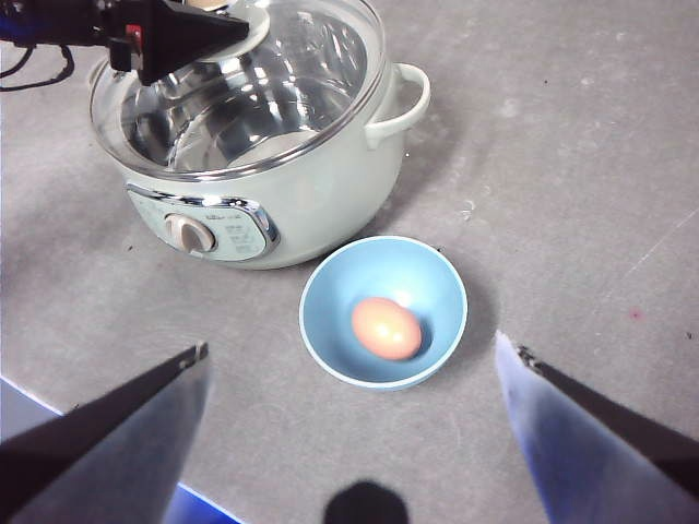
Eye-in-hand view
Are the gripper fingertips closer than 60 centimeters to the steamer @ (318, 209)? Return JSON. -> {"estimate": true}
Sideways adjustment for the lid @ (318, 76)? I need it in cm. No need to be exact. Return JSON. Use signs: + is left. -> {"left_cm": 4}
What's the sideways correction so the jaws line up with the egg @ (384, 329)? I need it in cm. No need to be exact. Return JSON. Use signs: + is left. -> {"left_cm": -2}
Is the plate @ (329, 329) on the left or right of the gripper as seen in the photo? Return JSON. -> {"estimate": "left"}
